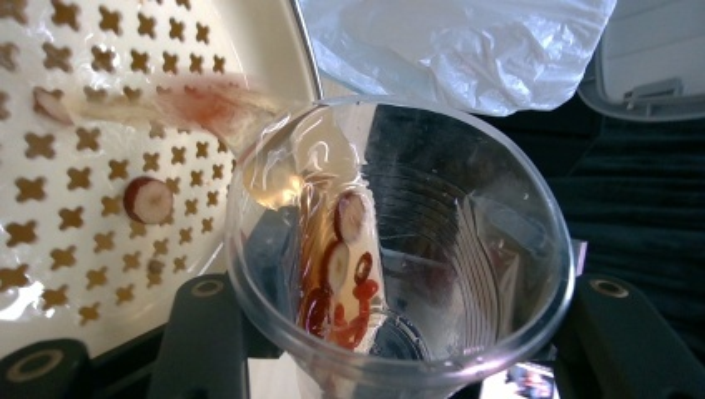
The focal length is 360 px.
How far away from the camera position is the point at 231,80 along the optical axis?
0.474 ft

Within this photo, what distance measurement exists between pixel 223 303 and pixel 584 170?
7.414ft

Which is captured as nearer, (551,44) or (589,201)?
(551,44)

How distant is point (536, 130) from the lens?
149.0 cm

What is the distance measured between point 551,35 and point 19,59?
0.653 ft

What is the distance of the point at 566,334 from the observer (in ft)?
0.229

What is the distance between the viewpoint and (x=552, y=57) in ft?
0.608

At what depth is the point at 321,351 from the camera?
0.207 ft

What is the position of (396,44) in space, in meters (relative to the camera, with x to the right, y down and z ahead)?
(0.025, -0.088, 0.203)

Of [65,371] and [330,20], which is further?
[330,20]

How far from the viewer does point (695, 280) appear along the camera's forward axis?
175.9cm

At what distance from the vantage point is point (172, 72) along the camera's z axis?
0.120 m

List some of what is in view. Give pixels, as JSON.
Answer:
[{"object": "clear plastic cup", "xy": [399, 250]}]

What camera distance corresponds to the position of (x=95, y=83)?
0.324ft

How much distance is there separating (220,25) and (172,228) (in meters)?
0.077

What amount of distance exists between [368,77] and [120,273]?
0.612 feet

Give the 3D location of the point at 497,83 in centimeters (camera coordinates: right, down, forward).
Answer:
(8.7, -6.9, 21.4)
